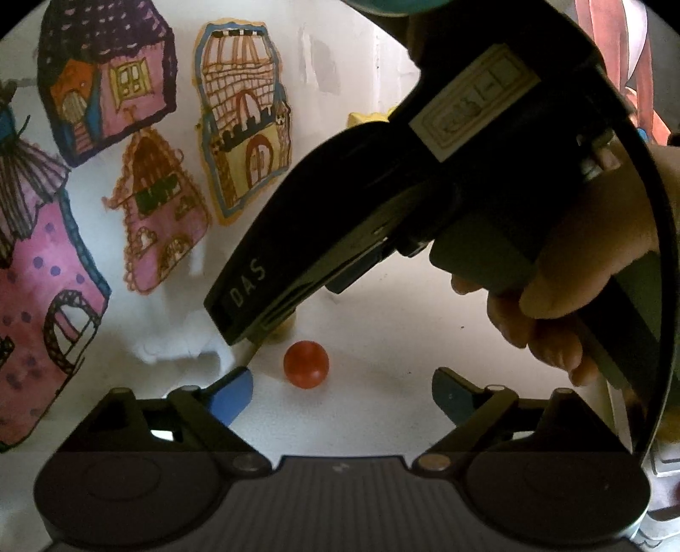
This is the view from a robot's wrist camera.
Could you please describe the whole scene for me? A hand comes in from the right holding a black device above a white surface, where a small round red object sits between the open jaws of a gripper. On the left are several colourful, hand-drawn houses in pink, purple, yellow and blue. A black cable hangs down on the right side.
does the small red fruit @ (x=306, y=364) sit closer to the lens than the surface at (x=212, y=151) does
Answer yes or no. No
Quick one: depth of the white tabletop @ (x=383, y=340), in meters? About 0.193 m
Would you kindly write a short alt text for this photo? A hand holds a black device over a white surface with a small red ball-like object and colourful drawings of houses.
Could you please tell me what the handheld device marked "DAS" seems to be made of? Mostly black plastic
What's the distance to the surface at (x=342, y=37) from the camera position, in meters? About 0.234 m
